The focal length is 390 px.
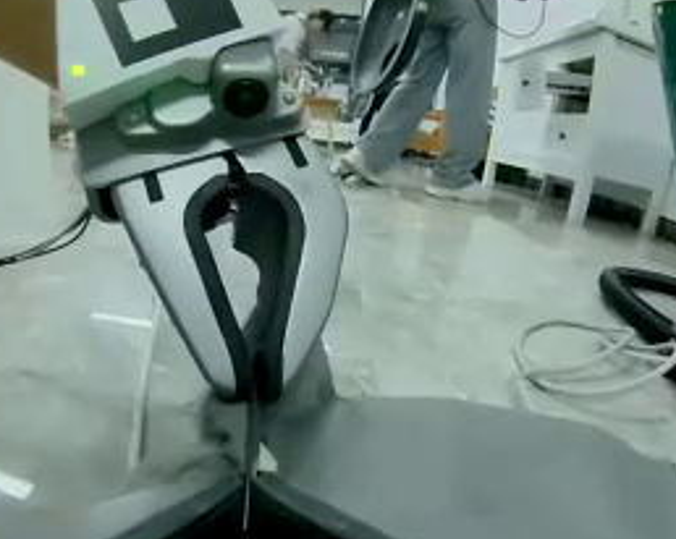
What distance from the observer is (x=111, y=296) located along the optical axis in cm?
36.7

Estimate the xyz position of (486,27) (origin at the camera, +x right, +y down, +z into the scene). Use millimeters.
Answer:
(517, -803, 1228)

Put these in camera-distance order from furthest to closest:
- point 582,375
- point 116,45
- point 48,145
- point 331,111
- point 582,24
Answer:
point 331,111 > point 582,24 > point 48,145 > point 582,375 > point 116,45

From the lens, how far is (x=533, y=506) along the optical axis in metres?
0.183

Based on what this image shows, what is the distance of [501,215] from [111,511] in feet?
4.404

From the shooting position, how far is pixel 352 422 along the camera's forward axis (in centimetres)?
22.5

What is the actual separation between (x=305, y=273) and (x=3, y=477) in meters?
0.195

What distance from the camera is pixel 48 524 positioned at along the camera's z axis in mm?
127

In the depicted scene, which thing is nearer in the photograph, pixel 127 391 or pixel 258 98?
pixel 258 98

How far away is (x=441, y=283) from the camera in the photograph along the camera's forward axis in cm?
56.1

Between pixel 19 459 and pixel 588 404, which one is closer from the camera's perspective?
pixel 19 459

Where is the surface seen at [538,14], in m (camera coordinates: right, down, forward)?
(1.399, -1.696, 2.389)

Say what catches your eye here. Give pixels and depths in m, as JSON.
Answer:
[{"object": "person", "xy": [441, 1], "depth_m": 1.220}, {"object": "bag", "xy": [520, 482], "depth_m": 0.198}]

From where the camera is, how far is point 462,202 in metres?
1.446

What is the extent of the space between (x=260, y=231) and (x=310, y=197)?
0.038 meters

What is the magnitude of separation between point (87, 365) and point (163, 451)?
4.47 inches

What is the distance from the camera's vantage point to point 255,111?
15.4 centimetres

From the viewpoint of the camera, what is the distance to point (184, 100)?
14.5 cm
